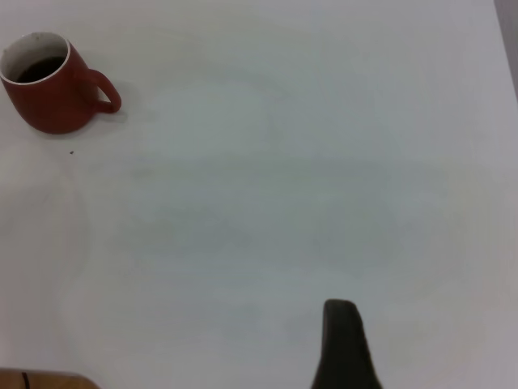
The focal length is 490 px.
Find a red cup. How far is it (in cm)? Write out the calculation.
Position in the image: (58, 103)
Edges: (17, 109), (85, 63)
Apparent size = sqrt((85 - 17)**2 + (109 - 63)**2) = 82 px
Real size ~ 9.1 cm
Distance = focal length * real size / apparent size = 490 * 9.1 / 82 = 54.4 cm
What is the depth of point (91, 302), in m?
0.49
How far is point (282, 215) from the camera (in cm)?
52.9
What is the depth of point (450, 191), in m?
0.54
